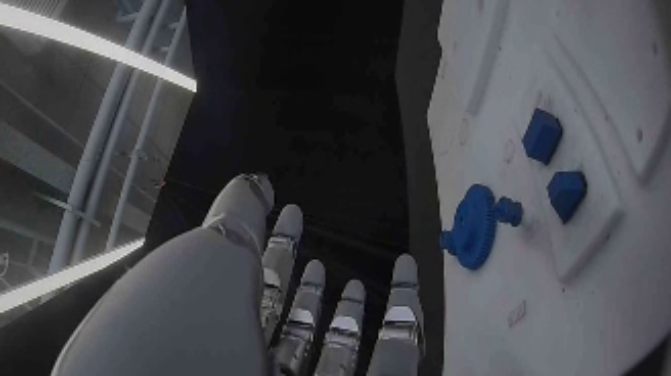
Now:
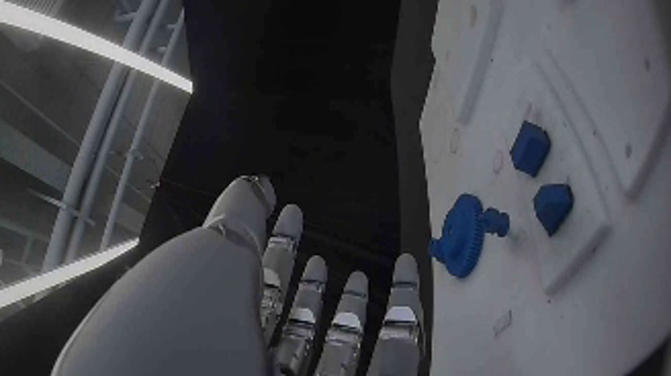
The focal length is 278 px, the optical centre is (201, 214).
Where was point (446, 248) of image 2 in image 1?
[458, 239]
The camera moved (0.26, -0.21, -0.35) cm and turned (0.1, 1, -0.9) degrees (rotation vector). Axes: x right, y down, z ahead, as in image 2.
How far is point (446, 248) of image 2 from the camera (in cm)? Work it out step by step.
In image 1: (458, 239)
Lens distortion: too large to triangulate
Depth by eye ≈ 15.9 cm
